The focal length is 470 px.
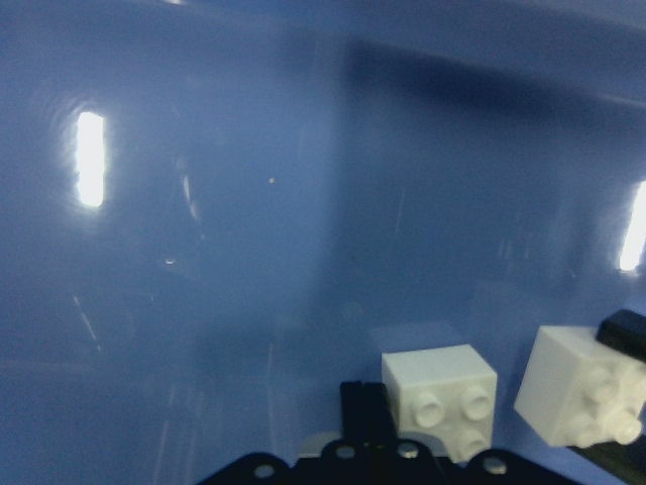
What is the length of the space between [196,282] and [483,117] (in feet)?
0.332

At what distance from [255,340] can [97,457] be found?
6.5 centimetres

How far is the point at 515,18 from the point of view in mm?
131

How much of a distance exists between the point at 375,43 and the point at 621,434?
0.463 ft

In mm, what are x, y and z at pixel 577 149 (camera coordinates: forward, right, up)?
(153, 82, 31)

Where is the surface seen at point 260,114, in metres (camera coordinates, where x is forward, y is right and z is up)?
(0.131, -0.018, 0.036)

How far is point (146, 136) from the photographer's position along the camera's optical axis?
128 millimetres

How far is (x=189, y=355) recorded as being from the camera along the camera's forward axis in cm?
14.8

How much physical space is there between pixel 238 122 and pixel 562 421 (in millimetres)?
136

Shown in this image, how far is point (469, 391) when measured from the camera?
145 millimetres

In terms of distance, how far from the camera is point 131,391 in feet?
0.485

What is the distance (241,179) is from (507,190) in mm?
85

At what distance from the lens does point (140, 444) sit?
0.505ft

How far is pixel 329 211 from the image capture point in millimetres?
143

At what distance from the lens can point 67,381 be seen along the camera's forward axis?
0.469 feet

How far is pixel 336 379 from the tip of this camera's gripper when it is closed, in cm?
1.4

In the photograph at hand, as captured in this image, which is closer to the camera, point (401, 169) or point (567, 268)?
point (401, 169)

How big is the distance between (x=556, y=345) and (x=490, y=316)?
23mm

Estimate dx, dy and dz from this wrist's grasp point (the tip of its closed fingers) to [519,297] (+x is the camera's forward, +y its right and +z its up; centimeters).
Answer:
(0.5, 5.6, 3.9)

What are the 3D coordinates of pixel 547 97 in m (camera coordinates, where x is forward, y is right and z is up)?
(0.145, 0.069, 0.046)

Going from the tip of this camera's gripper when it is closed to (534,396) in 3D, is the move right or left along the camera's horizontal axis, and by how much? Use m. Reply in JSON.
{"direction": "right", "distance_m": 0.060}

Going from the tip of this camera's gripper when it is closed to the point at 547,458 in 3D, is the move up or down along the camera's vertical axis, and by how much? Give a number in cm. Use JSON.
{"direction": "down", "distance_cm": 3.0}

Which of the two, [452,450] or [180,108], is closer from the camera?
[180,108]

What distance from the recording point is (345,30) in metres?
0.127

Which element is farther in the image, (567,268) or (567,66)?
(567,268)
